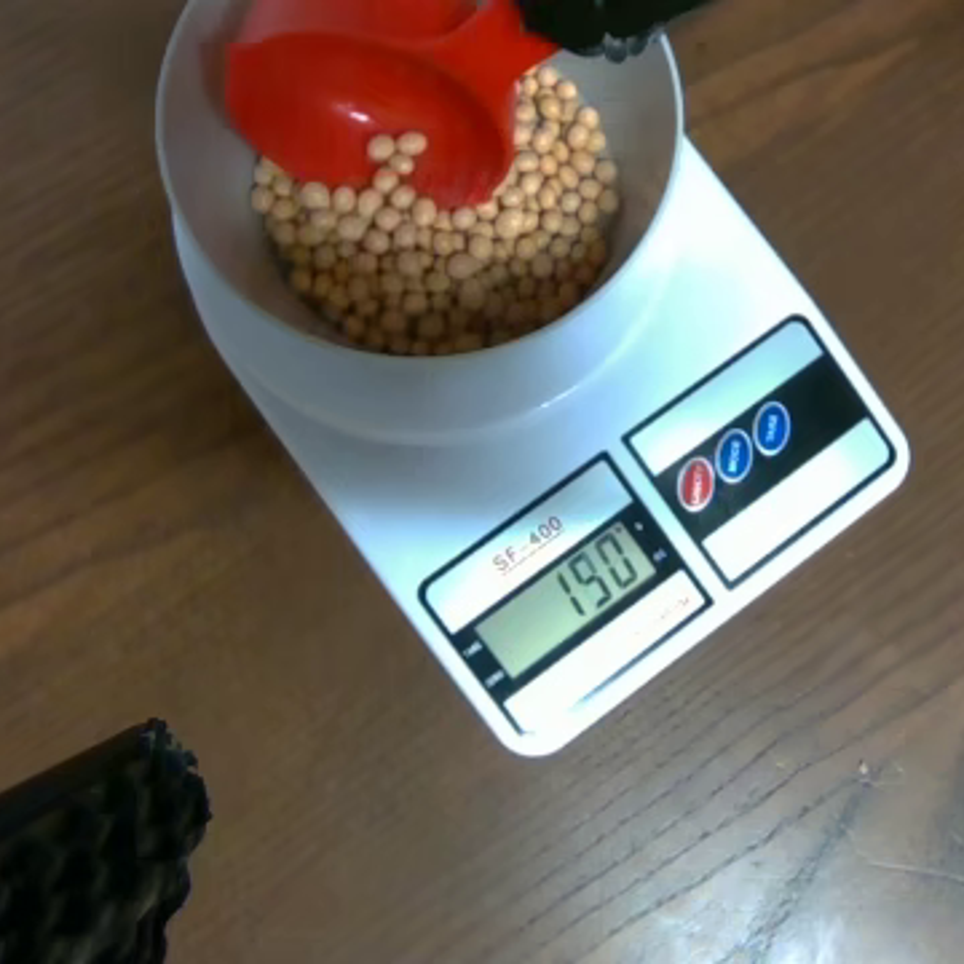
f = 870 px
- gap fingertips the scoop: 16.5 centimeters
